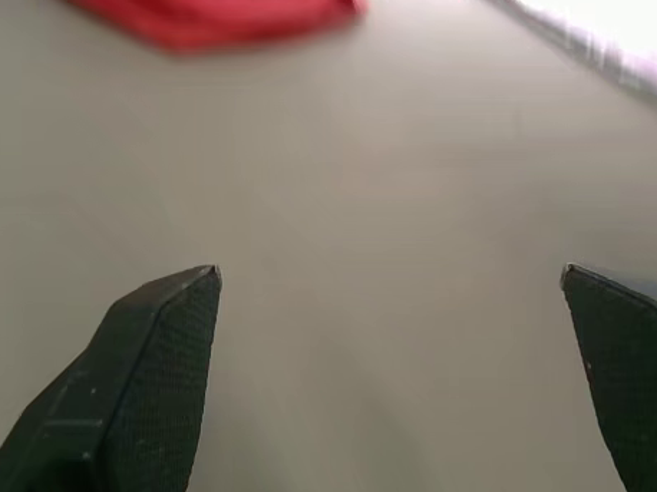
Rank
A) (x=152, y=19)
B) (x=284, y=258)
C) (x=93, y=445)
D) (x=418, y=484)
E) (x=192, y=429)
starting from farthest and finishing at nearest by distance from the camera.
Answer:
(x=152, y=19) > (x=284, y=258) > (x=418, y=484) > (x=192, y=429) > (x=93, y=445)

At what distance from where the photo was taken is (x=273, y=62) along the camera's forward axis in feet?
1.250

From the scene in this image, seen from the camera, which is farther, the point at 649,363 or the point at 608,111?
the point at 608,111

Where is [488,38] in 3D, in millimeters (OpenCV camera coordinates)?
(138, -179, 485)

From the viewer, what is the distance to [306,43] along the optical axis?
414 millimetres

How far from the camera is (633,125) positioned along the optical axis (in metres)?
0.385

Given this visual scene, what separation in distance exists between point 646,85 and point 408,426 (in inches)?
15.85

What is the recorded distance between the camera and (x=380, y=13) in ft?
1.587

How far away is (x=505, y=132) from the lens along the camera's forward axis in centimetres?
34.5

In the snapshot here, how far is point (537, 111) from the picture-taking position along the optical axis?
1.240ft

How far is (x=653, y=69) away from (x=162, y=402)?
493mm

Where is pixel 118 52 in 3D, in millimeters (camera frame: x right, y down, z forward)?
(-131, -121, 356)

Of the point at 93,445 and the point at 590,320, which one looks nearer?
the point at 93,445

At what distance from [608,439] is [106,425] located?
2.76 inches

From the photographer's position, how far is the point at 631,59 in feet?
1.503

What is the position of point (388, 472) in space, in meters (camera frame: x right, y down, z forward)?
(0.016, 0.062, 0.153)

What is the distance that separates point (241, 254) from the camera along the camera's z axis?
0.220m

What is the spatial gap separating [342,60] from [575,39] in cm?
23.6

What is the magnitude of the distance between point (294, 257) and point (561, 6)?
0.471 m

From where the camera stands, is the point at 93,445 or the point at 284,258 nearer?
the point at 93,445

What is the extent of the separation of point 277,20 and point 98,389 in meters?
0.352

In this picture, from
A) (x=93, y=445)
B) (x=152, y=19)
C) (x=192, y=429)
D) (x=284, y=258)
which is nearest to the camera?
(x=93, y=445)

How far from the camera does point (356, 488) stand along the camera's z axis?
147 millimetres
